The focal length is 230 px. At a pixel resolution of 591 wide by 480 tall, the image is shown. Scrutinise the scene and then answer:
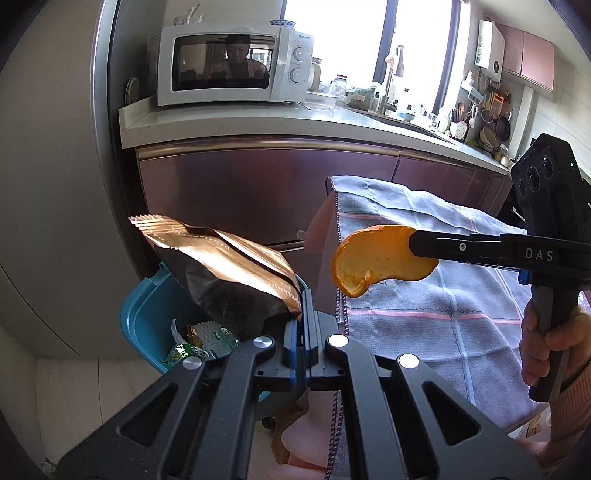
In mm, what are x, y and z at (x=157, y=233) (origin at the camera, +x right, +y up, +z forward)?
(-58, 2, 82)

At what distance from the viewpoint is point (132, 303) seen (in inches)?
8.07

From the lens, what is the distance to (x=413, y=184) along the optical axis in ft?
2.446

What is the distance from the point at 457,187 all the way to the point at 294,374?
119.0cm

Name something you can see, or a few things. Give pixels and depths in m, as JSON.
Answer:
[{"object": "grey checked cloth", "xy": [424, 318], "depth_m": 0.193}, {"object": "blue trash bin", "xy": [142, 325], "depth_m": 0.207}, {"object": "curved orange peel", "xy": [376, 264], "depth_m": 0.152}, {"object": "white microwave", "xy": [236, 67], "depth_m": 0.471}]

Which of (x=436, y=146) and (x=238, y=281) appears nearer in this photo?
(x=238, y=281)

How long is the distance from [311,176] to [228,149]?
0.220 metres

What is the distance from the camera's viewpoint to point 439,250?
0.468 feet

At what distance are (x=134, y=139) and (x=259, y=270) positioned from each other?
43.1 centimetres

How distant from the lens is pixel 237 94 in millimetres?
519

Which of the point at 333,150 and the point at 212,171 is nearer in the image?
the point at 212,171

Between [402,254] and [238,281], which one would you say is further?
[402,254]

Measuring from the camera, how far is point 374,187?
0.385 m

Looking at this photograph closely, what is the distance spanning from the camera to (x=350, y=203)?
0.319 m

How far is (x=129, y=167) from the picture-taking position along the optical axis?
0.389 metres

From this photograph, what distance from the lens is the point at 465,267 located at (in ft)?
0.898

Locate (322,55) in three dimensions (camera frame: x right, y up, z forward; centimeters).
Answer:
(12.7, 96.2, 89.8)

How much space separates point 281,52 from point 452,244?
0.628 m
